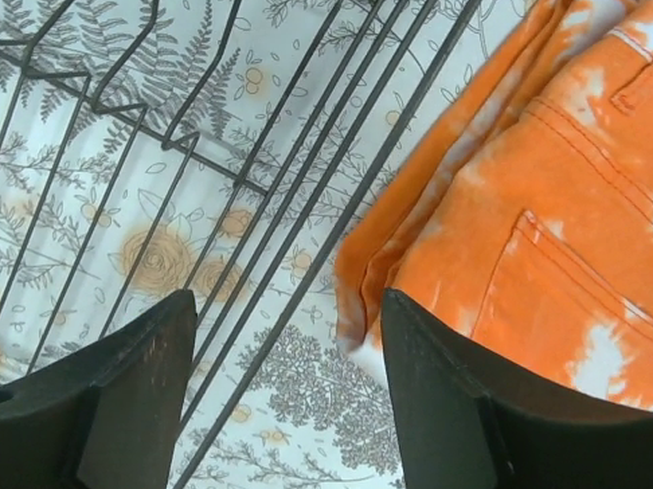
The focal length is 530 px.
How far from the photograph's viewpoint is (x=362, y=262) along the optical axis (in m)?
0.301

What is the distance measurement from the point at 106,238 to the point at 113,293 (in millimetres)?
36

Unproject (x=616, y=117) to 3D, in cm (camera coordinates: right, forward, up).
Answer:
(13.2, 24.7, 5.8)

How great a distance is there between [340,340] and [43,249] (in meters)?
0.191

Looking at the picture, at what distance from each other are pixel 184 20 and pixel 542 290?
229 mm

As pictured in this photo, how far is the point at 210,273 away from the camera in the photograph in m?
0.316

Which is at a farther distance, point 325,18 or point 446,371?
point 325,18

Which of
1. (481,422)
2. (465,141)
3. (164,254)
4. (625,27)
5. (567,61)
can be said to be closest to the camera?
(481,422)

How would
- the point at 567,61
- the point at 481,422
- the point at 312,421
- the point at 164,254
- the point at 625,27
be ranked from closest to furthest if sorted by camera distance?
the point at 481,422
the point at 625,27
the point at 567,61
the point at 164,254
the point at 312,421

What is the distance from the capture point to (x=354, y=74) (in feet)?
0.914

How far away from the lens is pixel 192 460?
1.203 ft

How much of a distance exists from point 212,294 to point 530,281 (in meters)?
0.179

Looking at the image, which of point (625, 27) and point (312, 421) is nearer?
point (625, 27)

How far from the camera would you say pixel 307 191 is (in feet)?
0.985

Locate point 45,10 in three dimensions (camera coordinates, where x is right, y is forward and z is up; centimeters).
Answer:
(-14.6, 26.1, 12.2)

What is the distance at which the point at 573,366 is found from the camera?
11.28 inches

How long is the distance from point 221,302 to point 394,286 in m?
0.124

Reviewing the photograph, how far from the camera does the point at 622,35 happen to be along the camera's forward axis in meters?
0.230

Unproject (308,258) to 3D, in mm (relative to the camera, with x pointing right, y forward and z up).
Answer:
(-11, 315, -8)

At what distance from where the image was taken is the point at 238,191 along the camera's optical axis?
299 mm

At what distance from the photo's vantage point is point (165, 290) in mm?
320

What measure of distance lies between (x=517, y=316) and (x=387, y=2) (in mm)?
171
